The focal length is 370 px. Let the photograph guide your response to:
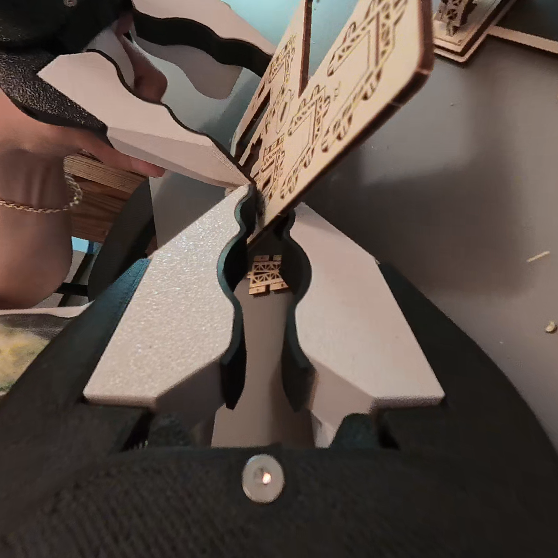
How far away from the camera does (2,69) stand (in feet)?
0.452

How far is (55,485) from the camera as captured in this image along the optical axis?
0.056 metres

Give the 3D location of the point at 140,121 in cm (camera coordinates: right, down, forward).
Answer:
(-5.8, -6.7, 14.2)

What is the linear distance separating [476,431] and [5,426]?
2.99 inches

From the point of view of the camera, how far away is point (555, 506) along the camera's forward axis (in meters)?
0.058

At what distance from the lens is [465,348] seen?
3.04 inches

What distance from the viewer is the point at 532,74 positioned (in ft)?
0.334

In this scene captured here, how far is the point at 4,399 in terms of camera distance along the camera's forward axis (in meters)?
0.065

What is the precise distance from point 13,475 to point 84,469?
12 millimetres

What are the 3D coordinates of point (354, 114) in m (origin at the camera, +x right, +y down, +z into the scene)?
(0.016, -0.035, 0.073)

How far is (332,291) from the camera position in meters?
0.087

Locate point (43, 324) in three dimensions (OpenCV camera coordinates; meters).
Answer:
(-0.180, 0.030, 0.278)

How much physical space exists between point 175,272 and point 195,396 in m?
0.031

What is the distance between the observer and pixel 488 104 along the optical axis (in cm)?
11.0

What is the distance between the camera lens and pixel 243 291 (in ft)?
0.612
